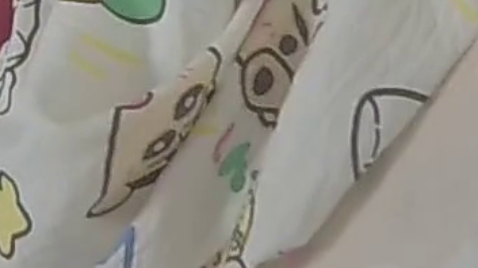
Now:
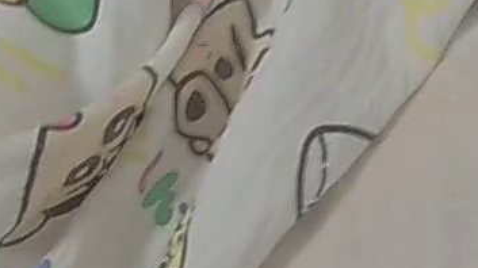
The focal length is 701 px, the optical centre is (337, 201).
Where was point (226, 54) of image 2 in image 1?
[290, 31]
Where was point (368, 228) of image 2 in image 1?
[420, 183]
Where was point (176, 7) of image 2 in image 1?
out of view
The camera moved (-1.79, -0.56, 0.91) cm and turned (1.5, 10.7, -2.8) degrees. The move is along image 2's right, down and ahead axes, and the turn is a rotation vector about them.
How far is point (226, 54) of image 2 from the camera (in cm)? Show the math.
In image 1: (290, 31)
Lens distortion: small
Corrected for the turn = (290, 31) rotated by (-1.5, -10.7, 2.8) degrees = (164, 40)
Disparity in x = 164 - 226 = -62 px
Pixels from centre = 164 - 337 = -173 px
Depth = (focal length × move right - pixels from centre × move ahead) / disparity = (701 × (-1.79) - (-173) × 0.91) / (-62) = (-1254.79 - (-157.43)) / (-62) = -1097.36 / (-62) = 17.7 cm
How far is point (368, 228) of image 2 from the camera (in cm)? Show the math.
In image 1: (420, 183)
Lens distortion: small
Corrected for the turn = (420, 183) rotated by (-1.5, -10.7, 2.8) degrees = (289, 202)
Disparity in x = 289 - 368 = -79 px
Pixels from centre = 289 - 337 = -48 px
Depth = (focal length × move right - pixels from centre × move ahead) / disparity = (701 × (-1.79) - (-48) × 0.91) / (-79) = (-1254.79 - (-43.68)) / (-79) = -1211.11 / (-79) = 15.3 cm
